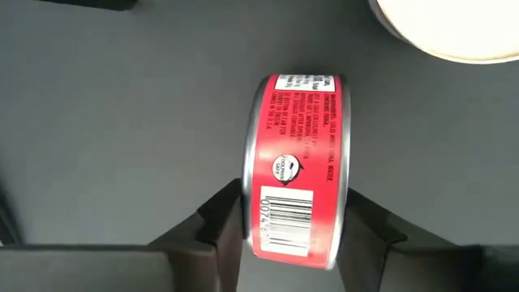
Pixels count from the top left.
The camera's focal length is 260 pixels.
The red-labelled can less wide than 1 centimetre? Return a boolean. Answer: False
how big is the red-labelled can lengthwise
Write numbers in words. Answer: Seven centimetres
